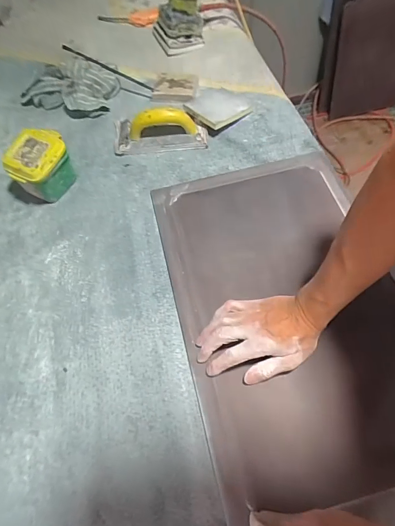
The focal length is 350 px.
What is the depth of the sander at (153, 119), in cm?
71.3
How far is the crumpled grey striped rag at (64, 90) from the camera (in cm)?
79.5
